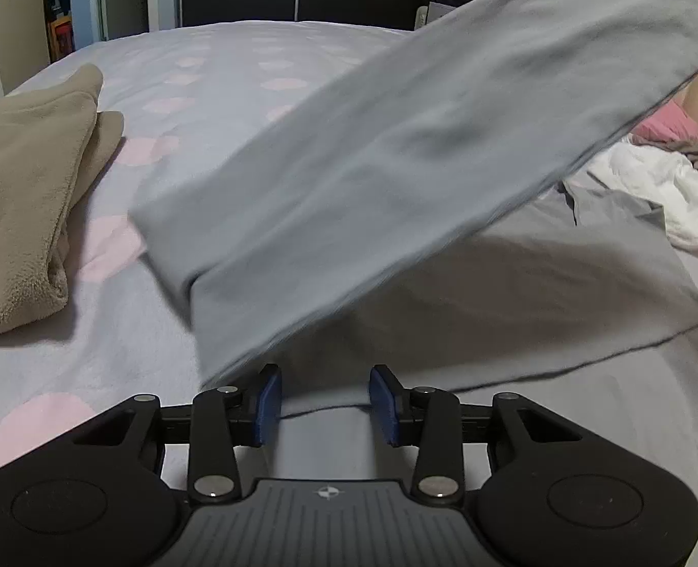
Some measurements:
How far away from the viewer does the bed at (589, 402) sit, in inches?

~7.0 inches

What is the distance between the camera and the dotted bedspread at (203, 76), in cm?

~53.5 centimeters

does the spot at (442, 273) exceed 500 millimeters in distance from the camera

no

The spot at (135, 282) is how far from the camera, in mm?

~205 millimeters

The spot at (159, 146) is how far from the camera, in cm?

~33.0 centimeters

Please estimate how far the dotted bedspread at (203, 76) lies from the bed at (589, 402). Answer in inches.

~26.3 inches

